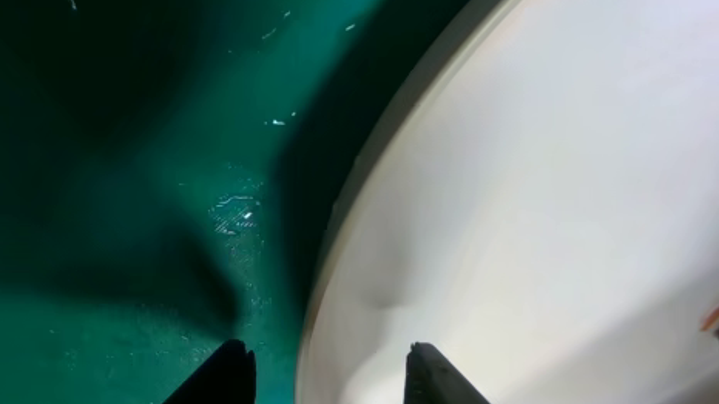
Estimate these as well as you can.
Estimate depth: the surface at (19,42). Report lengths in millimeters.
The surface at (19,42) sits about 63 millimeters away.
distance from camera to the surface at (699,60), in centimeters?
It's about 9.7 centimeters away.
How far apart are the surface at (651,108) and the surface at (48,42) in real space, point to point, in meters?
~0.106 meters
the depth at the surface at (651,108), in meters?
It's roughly 0.101 meters from the lens.
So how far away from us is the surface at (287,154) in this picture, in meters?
The depth is 0.083 meters.
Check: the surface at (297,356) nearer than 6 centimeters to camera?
No
